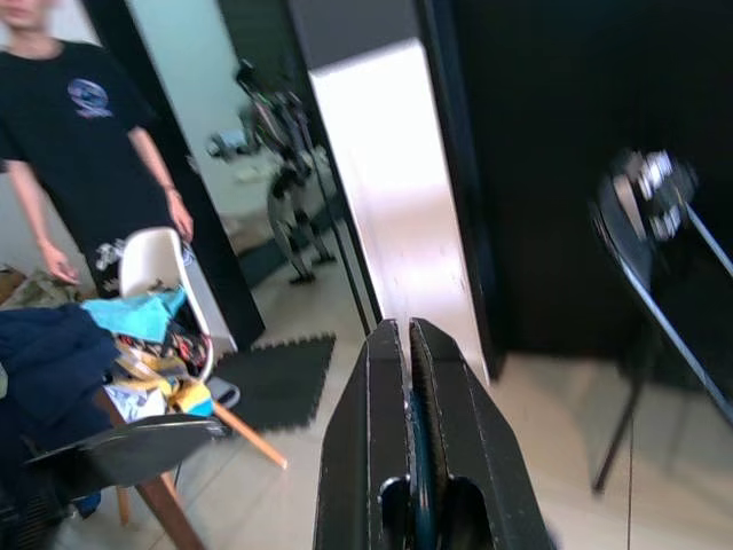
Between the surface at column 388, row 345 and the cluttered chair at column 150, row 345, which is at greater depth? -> the cluttered chair at column 150, row 345
